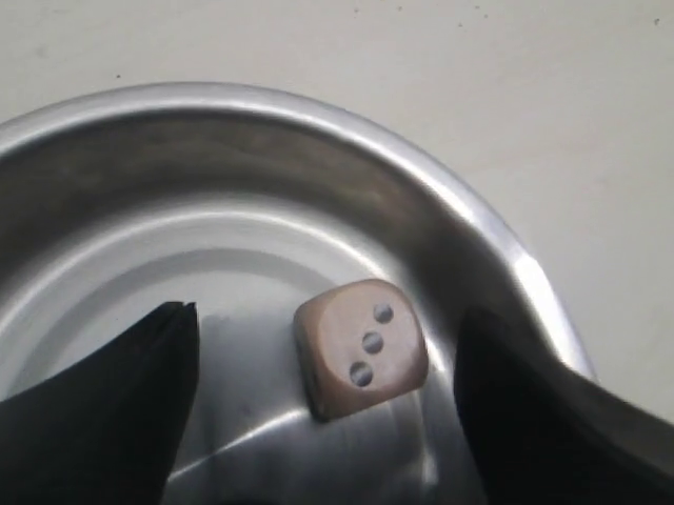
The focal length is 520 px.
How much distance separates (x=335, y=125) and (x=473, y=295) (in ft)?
0.20

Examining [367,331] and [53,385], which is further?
[367,331]

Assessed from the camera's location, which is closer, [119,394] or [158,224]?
[119,394]

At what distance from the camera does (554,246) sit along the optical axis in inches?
6.99

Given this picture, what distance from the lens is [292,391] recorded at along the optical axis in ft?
0.50

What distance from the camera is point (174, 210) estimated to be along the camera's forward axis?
0.535ft

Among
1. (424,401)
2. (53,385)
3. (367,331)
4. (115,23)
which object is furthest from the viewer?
(115,23)

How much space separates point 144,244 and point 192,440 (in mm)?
60

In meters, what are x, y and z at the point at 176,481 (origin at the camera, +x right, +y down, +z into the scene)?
(-0.042, 0.068, 0.140)

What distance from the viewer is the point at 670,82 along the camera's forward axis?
0.688 feet

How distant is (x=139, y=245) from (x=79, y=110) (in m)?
0.05

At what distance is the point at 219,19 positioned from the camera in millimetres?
203

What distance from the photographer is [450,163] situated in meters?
0.19

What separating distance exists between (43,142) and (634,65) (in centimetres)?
21.4

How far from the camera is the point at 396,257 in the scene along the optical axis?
157mm

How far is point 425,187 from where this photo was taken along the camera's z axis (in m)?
0.14

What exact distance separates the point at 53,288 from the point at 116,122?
2.14 inches

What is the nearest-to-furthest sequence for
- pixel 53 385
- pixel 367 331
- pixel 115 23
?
pixel 53 385
pixel 367 331
pixel 115 23

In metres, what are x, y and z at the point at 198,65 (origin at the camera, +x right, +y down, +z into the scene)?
(-0.050, -0.060, 0.192)

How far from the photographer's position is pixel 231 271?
0.16 m

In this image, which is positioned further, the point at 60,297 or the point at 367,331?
the point at 60,297

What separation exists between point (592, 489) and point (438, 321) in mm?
90

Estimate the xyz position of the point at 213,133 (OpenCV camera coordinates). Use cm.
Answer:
(-3.4, -2.7, 14.6)
